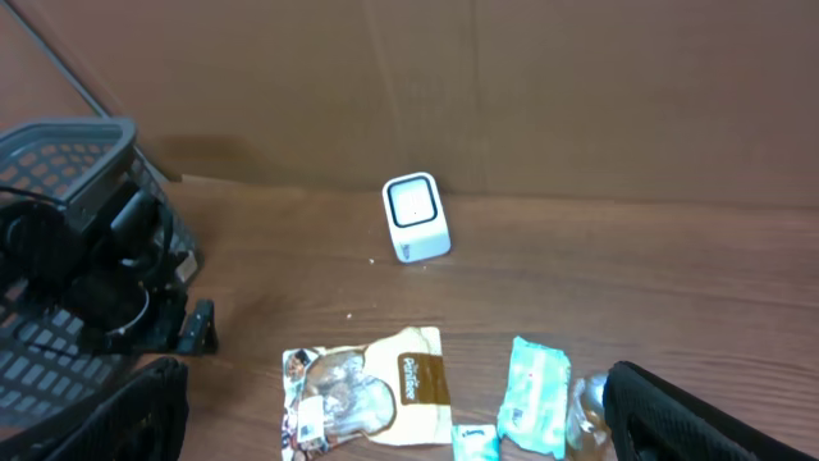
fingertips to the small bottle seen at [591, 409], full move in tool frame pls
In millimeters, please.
162mm to the right; 223mm down; 193mm forward
